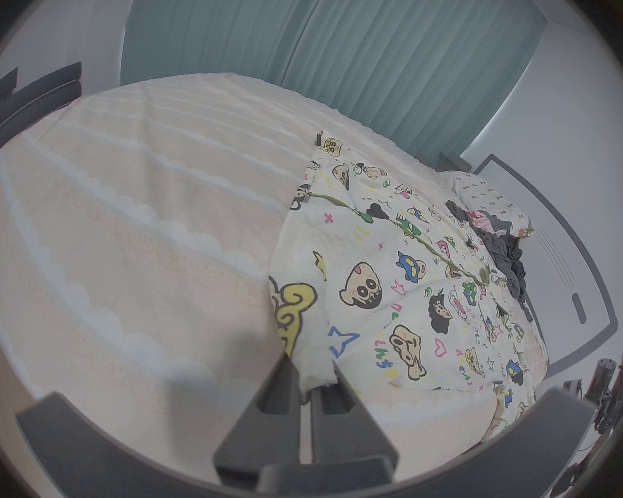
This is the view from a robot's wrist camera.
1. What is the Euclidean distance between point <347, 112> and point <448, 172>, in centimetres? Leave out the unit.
88.0
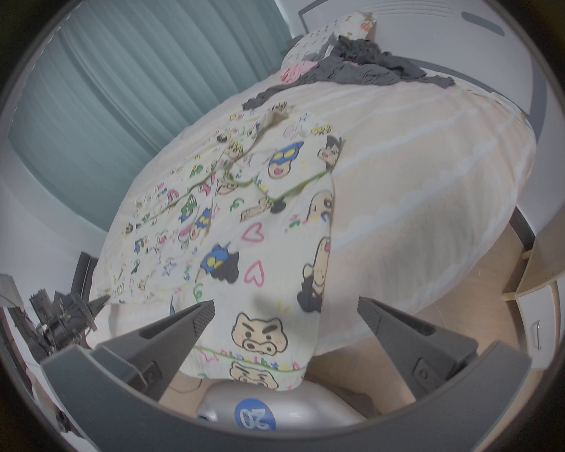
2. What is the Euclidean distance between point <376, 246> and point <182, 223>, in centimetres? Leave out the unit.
27.7
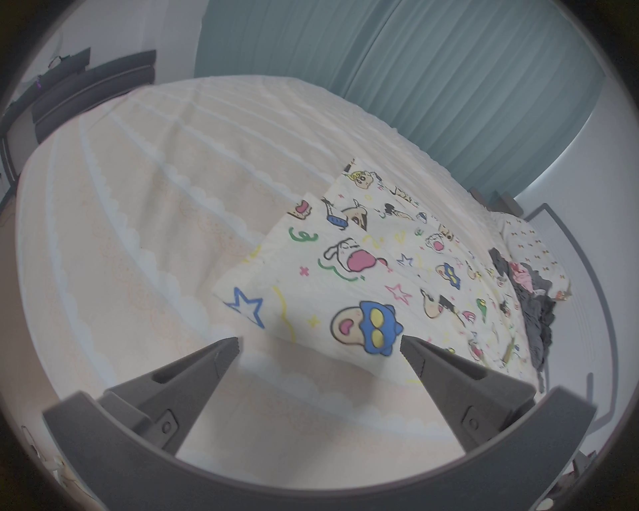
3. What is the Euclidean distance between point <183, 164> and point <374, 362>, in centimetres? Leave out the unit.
28.2
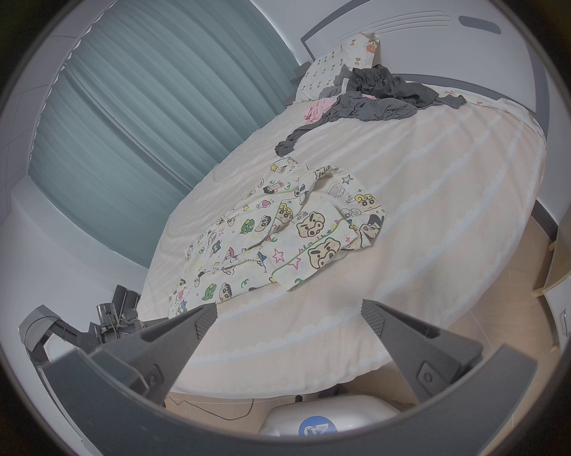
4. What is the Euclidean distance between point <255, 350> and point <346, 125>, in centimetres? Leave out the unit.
63.1
